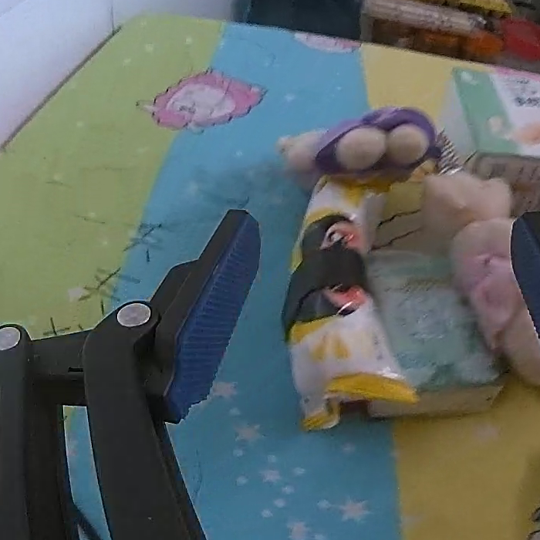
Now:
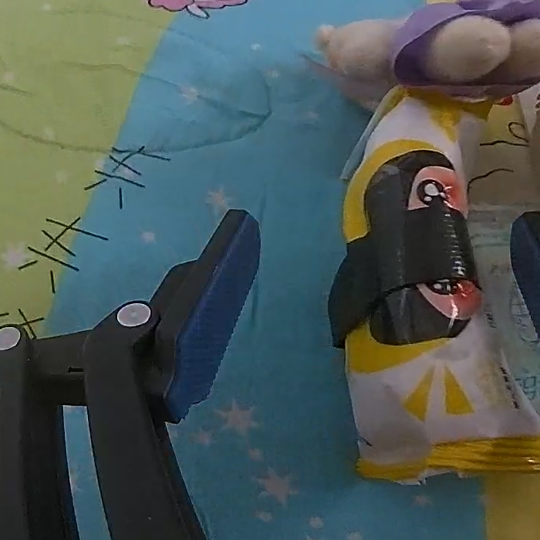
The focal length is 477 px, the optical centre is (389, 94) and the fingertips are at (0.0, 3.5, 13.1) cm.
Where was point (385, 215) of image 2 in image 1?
[310, 252]
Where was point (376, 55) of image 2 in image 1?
[306, 156]
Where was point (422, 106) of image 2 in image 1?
[338, 187]
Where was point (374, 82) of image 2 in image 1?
[310, 174]
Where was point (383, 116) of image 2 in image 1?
[315, 195]
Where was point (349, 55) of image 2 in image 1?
[292, 157]
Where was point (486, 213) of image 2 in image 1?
[388, 255]
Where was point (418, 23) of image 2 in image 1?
[333, 132]
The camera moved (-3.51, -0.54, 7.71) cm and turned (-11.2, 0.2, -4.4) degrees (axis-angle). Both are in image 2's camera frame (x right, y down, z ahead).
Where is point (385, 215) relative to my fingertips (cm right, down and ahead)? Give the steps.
Same point in image 1: (310, 252)
Lens distortion: too large to triangulate
Estimated depth ≈ 11.6 cm
Right of the camera = (x − centre x) × depth / focal length = (385 − 389) × 11.6 / 477 = -0.1 cm
Down from the camera = (y − centre y) × depth / focal length = (215 − 94) × 11.6 / 477 = 2.9 cm
From the fingertips = (right, down, depth) − fingertips = (-0.1, 2.9, 11.6) − (0.0, 3.5, 13.1) = (-0.1, -0.6, -1.5) cm
Between the fingers? yes
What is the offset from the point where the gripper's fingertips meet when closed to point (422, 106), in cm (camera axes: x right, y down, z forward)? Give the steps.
Same point in image 1: (338, 187)
Lens distortion: small
With the camera's turn undone = (338, 187) rotated by (11.2, -0.2, 4.4) degrees = (334, 89)
Parallax in x = 334 − 422 = -88 px
Pixels from centre = 334 − 389 = -55 px
Depth = (focal length × move right − pixels from centre × move ahead) / parallax = (477 × (-3.51) − (-55) × 7.71) / (-88) = (-1674.27 − (-424.05)) / (-88) = -1250.22 / (-88) = 14.2 cm
Right of the camera = (x − centre x) × depth / focal length = (422 − 389) × 14.2 / 477 = 1.0 cm
Down from the camera = (y − centre y) × depth / focal length = (106 − 94) × 14.2 / 477 = 0.4 cm
From the fingertips = (right, down, depth) − fingertips = (1.0, 0.4, 14.2) − (0.0, 3.5, 13.1) = (1.0, -3.1, 1.1) cm
Between the fingers? no
